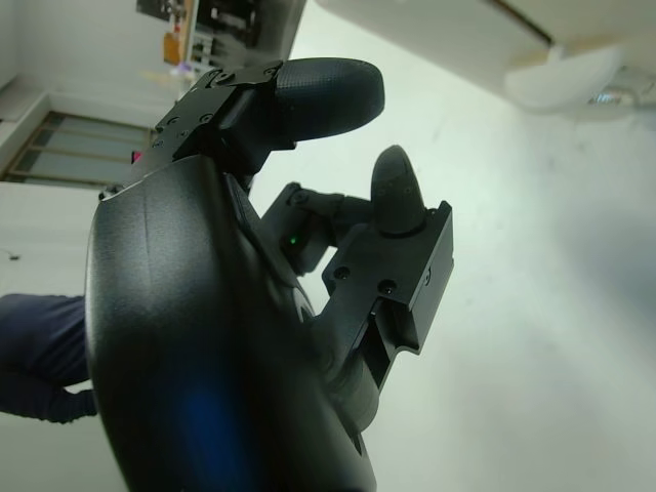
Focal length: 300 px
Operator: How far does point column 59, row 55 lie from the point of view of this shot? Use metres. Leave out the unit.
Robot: 3.131
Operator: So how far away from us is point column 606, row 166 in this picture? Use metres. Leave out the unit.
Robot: 0.164
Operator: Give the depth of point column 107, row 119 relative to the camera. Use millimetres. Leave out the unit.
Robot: 3632
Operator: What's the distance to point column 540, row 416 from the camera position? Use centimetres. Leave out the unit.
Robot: 18.9
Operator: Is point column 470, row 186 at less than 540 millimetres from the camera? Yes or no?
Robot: Yes.
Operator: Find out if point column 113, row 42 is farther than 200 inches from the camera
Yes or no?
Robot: No.
